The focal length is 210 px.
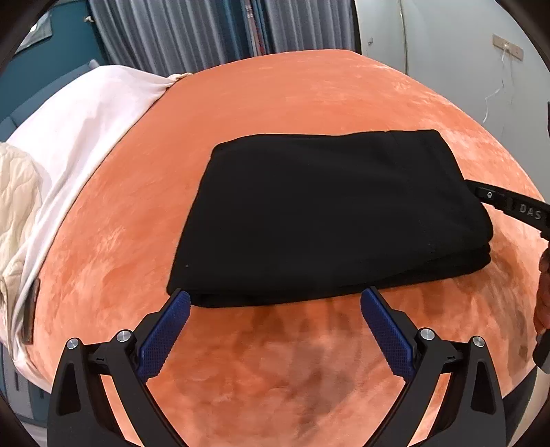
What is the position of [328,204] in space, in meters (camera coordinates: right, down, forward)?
(0.047, -0.021, 0.177)

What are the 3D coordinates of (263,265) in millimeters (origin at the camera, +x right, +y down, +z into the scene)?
(-7, 26, 150)

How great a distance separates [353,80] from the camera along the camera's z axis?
0.482 metres

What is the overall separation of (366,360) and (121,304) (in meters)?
0.227

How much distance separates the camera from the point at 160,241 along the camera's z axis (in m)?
0.212

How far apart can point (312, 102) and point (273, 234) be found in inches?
13.80

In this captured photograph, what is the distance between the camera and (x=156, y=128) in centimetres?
46.3

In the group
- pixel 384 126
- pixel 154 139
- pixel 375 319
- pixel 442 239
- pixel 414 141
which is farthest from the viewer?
pixel 154 139

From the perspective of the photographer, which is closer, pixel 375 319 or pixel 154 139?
pixel 375 319

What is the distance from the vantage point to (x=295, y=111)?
1.173ft

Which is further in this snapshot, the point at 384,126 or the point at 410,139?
the point at 384,126

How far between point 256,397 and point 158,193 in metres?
0.274

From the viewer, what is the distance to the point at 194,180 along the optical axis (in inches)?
10.59

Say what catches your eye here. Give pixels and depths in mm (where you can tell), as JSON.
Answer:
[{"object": "white sheet", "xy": [86, 113]}, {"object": "pale wall", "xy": [463, 69]}, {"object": "black pants", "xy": [327, 213], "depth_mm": 172}, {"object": "orange bedspread", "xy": [309, 86], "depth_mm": 460}, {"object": "cream quilted blanket", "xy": [17, 192]}]

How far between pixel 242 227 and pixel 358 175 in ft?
0.401

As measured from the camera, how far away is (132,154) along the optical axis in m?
0.396

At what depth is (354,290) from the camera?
0.143 meters

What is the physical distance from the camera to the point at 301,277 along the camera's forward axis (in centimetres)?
14.0
